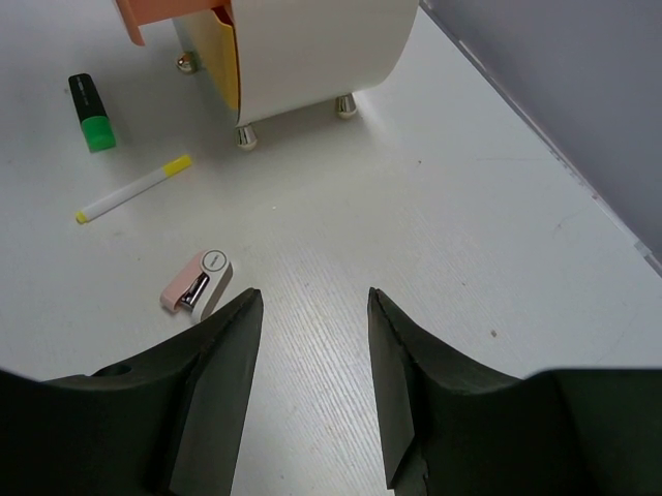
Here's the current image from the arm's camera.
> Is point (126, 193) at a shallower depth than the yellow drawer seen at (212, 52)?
no
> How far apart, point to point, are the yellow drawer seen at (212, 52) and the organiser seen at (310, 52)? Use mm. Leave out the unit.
82
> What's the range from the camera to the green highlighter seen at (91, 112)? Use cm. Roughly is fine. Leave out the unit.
43
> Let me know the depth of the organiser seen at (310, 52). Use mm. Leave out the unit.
330
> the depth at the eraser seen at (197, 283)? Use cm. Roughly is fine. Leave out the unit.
36
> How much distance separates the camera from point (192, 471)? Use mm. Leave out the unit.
79
